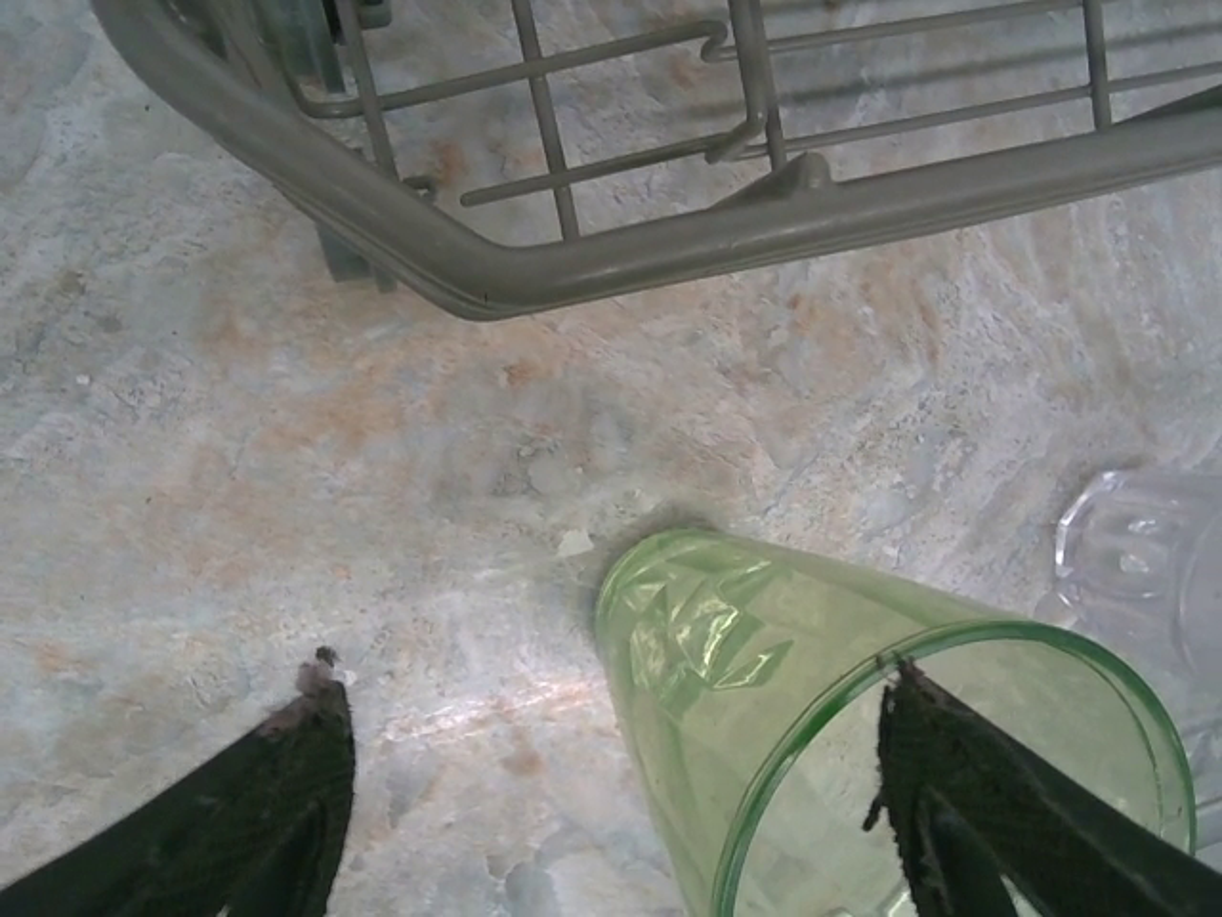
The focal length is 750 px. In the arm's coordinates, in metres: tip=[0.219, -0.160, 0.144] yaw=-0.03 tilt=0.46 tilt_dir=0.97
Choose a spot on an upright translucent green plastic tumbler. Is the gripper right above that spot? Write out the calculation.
Upright translucent green plastic tumbler: at (764, 669)
Where the gripper would land: (500, 528)
Offset right in the image ≈ 0.030 m
Offset up in the image ≈ -0.004 m
Image right, in the arm's axes = (cos(yaw), sin(yaw)) = (cos(-0.03), sin(-0.03)) = (1.000, -0.030)
Image up, in the arm's axes = (-sin(yaw), cos(yaw)) = (0.030, 1.000)
Move = offset right × image right + offset up × image up = 0.030 × (1.000, -0.030) + (-0.004) × (0.030, 1.000) = (0.030, -0.005) m
Goal = tip + move = (0.219, -0.160) + (0.030, -0.005) = (0.249, -0.165) m
Distance to move = √(0.030² + (-0.005)²) = 0.030 m
Lined up (within 0.02 m)? 0.030 ≥ 0.02, so no
